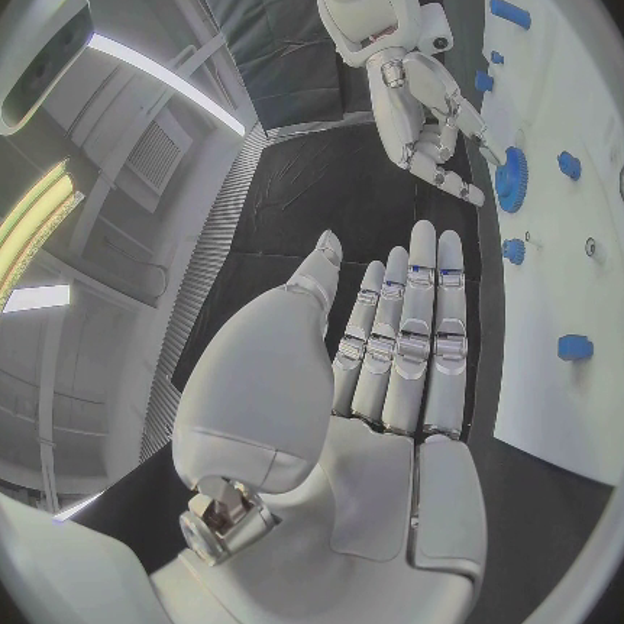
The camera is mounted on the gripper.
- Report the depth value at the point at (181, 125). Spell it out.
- one hundred forty-four centimetres
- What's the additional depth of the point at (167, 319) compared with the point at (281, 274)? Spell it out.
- thirty-seven centimetres
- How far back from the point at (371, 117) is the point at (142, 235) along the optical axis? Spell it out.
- forty-seven centimetres
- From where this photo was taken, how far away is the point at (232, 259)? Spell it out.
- one hundred thirteen centimetres
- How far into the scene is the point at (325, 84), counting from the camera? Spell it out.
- eighty-eight centimetres
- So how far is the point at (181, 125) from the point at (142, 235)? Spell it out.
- one hundred three centimetres
